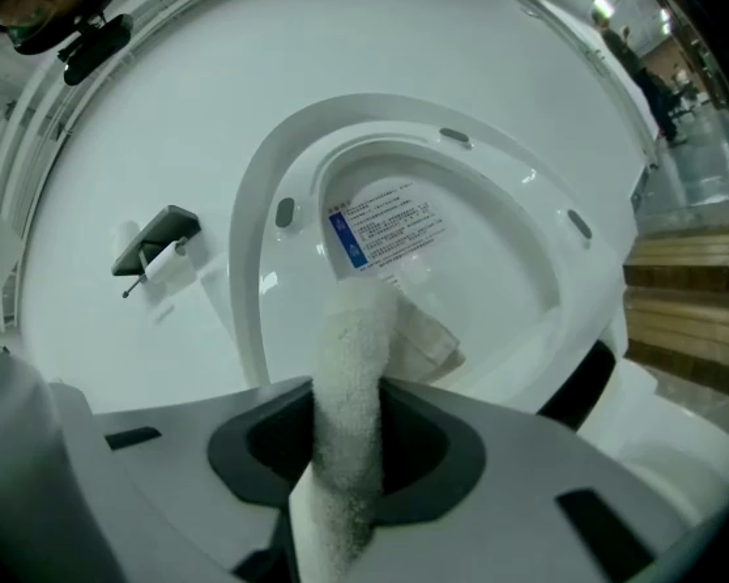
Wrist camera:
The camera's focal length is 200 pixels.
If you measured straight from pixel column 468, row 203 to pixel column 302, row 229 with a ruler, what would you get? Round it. About 22 cm
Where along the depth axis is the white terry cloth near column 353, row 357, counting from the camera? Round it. About 9 cm
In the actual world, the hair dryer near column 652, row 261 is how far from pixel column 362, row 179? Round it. No hair dryer in view
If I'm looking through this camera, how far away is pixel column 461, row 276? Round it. About 23 cm
